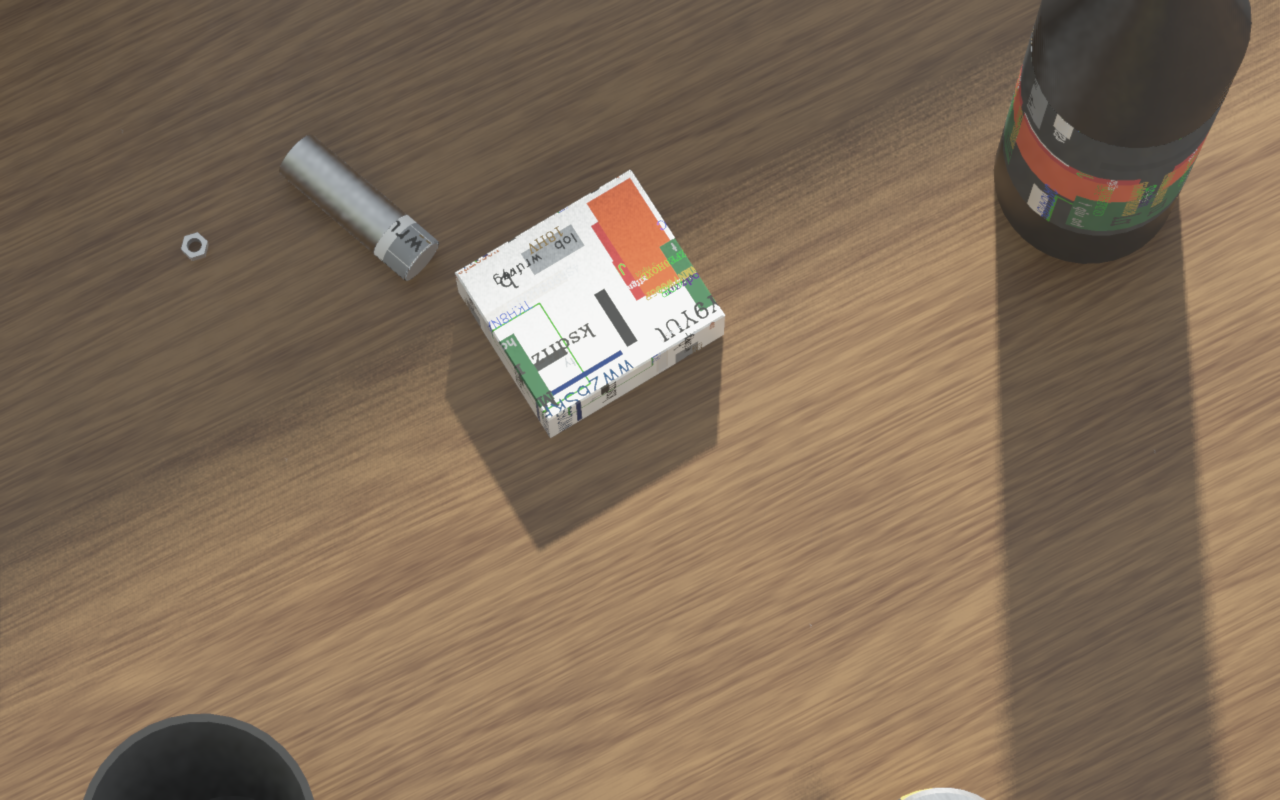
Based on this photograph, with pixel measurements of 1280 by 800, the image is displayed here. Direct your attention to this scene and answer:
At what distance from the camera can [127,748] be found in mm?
1288

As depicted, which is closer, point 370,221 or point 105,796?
point 105,796

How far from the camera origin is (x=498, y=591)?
1.410 meters

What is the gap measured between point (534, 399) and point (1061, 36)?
0.271 metres

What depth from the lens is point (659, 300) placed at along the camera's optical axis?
1.408 m

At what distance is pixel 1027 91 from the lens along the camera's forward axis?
1.327 m

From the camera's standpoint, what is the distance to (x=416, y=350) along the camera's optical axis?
1.435 m

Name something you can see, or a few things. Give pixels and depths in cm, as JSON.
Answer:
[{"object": "box", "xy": [590, 303], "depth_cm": 140.8}]

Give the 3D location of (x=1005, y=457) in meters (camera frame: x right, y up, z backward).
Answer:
(0.148, -0.023, -1.422)

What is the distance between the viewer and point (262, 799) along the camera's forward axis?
4.528ft

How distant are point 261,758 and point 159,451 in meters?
0.165

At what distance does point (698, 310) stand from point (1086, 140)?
0.186 m

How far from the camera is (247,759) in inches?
52.32

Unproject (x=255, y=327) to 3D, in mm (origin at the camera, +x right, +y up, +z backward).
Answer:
(-157, 30, -1437)

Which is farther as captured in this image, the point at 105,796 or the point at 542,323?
the point at 542,323

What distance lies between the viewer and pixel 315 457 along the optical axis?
1.424 metres

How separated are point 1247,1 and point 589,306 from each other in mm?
297
